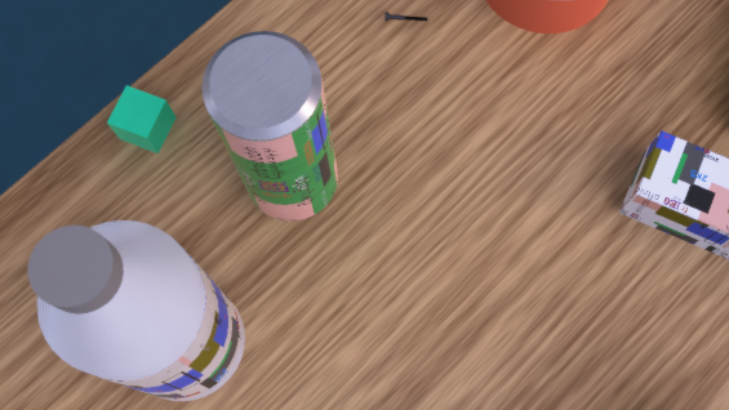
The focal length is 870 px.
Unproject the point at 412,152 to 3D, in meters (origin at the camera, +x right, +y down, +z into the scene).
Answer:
(0.029, -0.031, 0.516)

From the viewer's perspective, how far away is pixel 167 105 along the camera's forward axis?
507mm

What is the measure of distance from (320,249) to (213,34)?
0.154 meters

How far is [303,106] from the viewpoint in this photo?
38.1cm

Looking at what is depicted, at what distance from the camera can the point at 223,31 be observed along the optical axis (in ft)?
1.783

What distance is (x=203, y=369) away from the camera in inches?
16.54

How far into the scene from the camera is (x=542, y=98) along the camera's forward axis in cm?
52.4

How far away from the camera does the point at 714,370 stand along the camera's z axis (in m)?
0.473

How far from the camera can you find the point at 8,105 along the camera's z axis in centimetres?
147.5

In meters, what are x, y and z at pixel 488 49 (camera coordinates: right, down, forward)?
(0.077, -0.096, 0.535)

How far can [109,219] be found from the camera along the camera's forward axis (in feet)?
1.670

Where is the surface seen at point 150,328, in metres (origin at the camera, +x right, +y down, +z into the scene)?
(-0.085, 0.049, 0.346)

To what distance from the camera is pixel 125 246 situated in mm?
343
